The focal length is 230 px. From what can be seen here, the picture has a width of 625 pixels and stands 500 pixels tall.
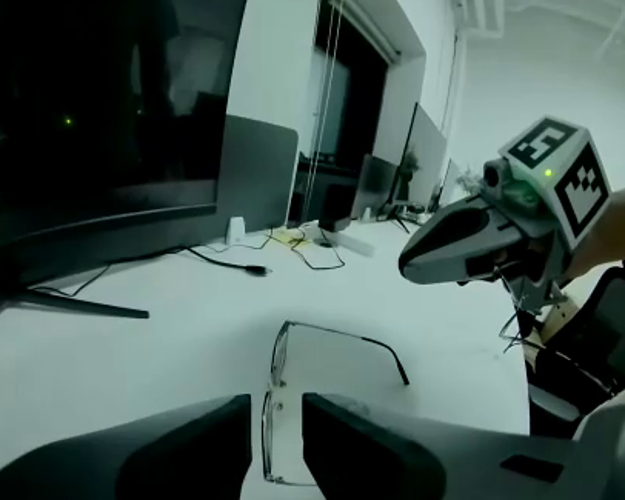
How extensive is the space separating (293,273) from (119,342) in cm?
30.4

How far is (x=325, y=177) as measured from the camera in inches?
52.66

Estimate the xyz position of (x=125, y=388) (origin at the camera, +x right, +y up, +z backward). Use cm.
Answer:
(-17.1, -12.4, -14.8)

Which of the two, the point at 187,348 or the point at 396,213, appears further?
the point at 396,213

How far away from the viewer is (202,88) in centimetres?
25.0

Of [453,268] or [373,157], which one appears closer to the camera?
[453,268]

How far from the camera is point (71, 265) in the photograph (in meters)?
0.251

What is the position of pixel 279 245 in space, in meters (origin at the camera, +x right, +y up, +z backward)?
(-0.077, 0.012, -0.547)

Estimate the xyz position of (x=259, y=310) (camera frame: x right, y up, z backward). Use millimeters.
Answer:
(-73, -83, -309)

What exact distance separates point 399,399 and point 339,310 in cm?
16.0

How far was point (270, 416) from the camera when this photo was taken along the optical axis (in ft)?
0.562

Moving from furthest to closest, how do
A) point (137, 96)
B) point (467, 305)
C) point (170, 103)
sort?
point (467, 305) → point (170, 103) → point (137, 96)

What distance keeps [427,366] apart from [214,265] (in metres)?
0.374

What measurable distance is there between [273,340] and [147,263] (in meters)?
0.272

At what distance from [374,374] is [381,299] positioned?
0.182 metres

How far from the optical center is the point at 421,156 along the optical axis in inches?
37.82

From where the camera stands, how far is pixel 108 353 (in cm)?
17.3

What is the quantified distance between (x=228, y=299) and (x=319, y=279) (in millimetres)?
179

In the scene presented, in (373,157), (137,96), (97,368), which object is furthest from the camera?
(373,157)

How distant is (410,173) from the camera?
3.049 feet

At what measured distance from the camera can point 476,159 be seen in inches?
94.76

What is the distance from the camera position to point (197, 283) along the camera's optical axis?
1.083ft

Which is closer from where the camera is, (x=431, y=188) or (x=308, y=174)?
(x=308, y=174)
